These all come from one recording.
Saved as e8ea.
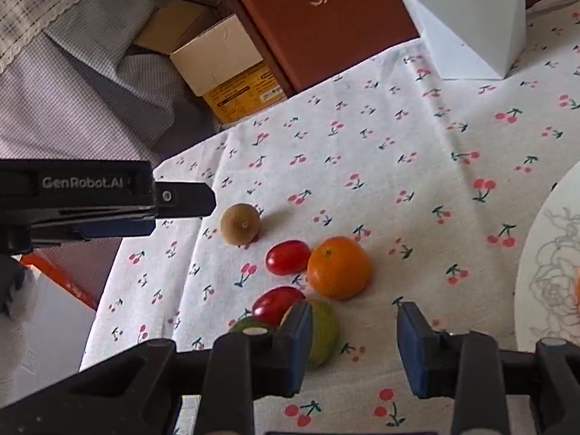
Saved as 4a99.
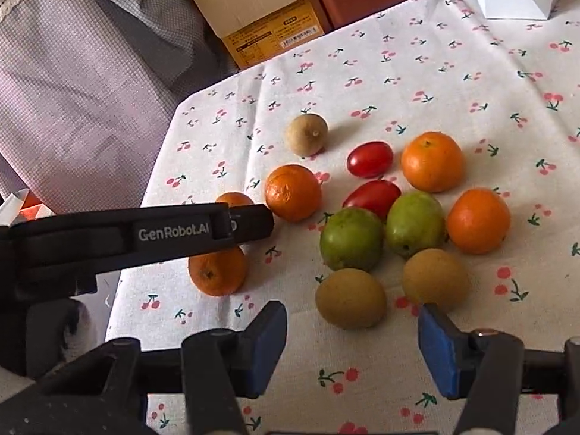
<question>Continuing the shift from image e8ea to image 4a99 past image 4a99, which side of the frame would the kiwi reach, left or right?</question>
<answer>right</answer>
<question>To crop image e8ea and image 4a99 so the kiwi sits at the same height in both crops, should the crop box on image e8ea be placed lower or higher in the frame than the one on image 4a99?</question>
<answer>higher</answer>
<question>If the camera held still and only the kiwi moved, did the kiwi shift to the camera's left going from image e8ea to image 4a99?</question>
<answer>no</answer>
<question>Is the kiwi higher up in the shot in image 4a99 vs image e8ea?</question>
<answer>no</answer>
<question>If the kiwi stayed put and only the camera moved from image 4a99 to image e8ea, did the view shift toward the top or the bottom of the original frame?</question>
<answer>the bottom</answer>
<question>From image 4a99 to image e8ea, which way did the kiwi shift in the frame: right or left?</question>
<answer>left</answer>
